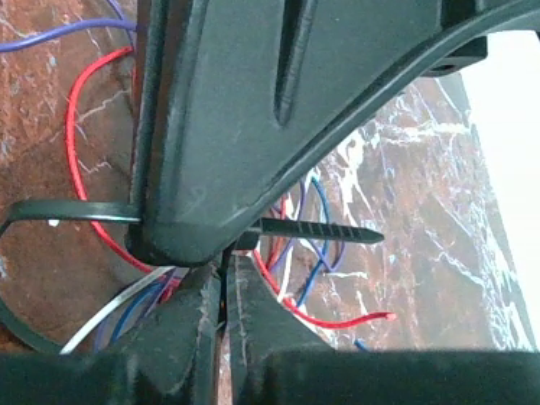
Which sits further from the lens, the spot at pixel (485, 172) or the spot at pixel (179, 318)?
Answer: the spot at pixel (485, 172)
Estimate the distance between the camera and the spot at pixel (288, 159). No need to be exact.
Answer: about 0.10 m
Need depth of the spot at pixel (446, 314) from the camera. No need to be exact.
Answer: about 0.37 m
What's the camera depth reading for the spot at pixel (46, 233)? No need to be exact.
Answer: about 0.15 m
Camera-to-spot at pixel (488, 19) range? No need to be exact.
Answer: about 0.11 m
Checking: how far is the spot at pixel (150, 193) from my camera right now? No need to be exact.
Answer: about 0.10 m
